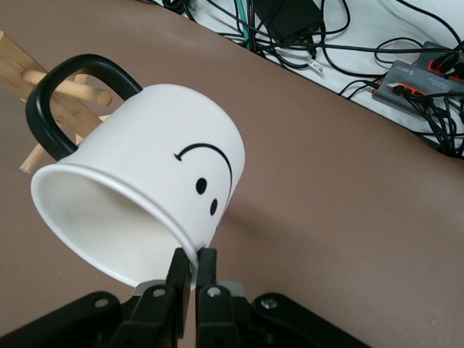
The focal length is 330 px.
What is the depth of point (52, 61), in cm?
57.4
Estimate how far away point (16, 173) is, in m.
0.53
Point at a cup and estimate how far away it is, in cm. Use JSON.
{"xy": [143, 189], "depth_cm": 13.6}
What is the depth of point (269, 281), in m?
0.48
